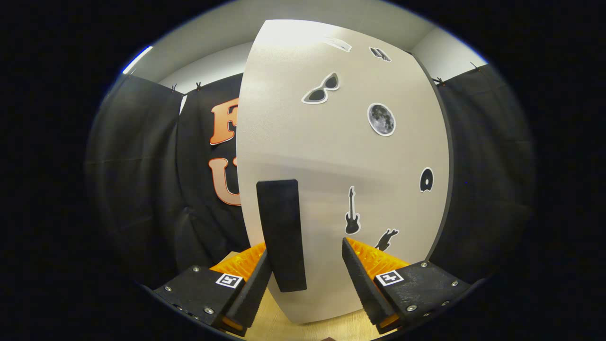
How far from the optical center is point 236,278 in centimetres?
6.4

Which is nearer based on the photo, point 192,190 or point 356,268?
point 356,268

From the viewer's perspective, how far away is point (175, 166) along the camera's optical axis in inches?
26.44

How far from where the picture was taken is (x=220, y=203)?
2.290ft

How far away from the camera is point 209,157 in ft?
2.261

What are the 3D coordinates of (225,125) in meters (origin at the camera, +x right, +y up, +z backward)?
(-0.421, 0.301, -0.679)

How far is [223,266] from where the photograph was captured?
8.1 centimetres

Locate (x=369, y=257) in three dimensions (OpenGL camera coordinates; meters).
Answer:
(0.048, -0.072, -0.098)

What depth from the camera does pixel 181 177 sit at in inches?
26.98

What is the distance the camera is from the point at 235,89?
0.687 metres

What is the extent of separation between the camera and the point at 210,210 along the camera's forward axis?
71.2 cm

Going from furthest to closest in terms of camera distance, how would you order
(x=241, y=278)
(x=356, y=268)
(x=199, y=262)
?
(x=199, y=262)
(x=356, y=268)
(x=241, y=278)

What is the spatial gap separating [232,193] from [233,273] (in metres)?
0.677

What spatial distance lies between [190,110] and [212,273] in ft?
3.664

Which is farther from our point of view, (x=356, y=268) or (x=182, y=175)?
(x=182, y=175)

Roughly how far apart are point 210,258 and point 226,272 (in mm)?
1000

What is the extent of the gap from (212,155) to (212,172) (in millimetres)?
101

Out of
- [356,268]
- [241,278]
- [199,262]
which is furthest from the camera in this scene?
[199,262]

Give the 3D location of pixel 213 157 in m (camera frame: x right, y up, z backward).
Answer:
(-0.482, 0.114, -0.684)

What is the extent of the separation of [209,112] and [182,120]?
0.246 metres

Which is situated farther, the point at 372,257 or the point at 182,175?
the point at 182,175

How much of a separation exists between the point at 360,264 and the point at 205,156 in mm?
862

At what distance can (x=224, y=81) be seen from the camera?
2.294ft
